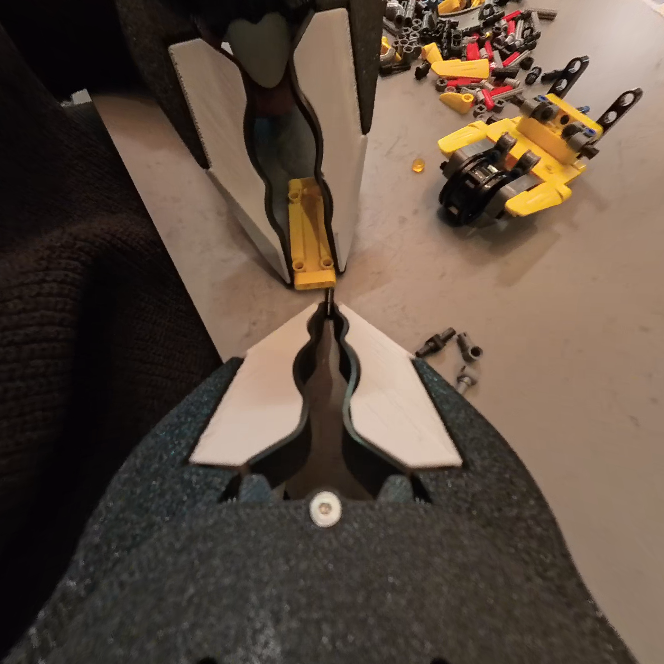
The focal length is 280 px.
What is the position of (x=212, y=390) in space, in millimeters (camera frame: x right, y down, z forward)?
(-36, 17, 83)

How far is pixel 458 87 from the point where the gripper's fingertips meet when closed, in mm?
185

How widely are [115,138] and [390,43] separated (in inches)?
8.58

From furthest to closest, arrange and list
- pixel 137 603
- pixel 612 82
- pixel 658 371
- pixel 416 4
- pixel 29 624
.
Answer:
1. pixel 416 4
2. pixel 612 82
3. pixel 658 371
4. pixel 29 624
5. pixel 137 603

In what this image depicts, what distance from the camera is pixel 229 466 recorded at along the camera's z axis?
0.063 metres

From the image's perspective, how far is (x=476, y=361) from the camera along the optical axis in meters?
0.145

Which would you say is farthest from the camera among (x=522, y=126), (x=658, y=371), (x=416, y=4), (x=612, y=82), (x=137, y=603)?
(x=416, y=4)

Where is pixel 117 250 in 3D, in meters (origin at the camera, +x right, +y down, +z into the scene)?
(-0.116, -0.044, 0.150)

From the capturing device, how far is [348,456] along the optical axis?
8.0 centimetres

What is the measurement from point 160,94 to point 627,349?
24.4cm

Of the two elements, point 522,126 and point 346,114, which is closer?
point 346,114

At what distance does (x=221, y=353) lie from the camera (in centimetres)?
15.2

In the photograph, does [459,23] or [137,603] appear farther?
[459,23]

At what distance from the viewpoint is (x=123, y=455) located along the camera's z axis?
134mm

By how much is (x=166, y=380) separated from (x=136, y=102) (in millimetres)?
217

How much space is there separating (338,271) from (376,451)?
113mm

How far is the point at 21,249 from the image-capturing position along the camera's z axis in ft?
0.395

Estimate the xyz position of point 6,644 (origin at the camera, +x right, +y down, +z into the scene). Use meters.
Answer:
(-0.124, 0.119, 0.106)

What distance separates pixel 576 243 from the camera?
161 millimetres

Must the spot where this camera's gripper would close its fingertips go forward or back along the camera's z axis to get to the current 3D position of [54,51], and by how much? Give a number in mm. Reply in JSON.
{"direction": "forward", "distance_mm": 44}

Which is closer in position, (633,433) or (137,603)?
(137,603)

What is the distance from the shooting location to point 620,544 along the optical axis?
119 mm

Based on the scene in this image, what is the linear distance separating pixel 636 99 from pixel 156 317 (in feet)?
0.908

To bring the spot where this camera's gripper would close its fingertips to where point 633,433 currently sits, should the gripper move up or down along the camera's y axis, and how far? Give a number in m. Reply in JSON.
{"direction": "down", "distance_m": 0.062}

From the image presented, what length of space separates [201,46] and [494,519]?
17.4 centimetres

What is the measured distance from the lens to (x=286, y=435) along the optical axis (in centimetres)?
6.9

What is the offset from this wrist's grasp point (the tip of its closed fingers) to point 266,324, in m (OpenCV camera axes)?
(-0.036, 0.010, 0.003)
